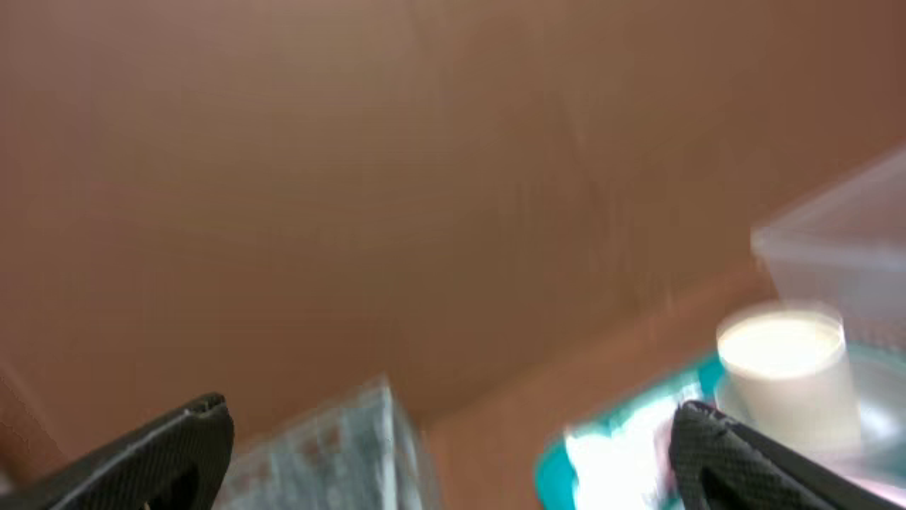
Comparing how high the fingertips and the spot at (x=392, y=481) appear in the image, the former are higher.
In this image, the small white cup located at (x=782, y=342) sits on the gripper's right.
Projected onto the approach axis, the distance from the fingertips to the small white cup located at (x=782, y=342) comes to 198 mm.
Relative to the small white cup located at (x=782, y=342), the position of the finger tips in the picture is lower.
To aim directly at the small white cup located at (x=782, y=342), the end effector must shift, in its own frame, down.
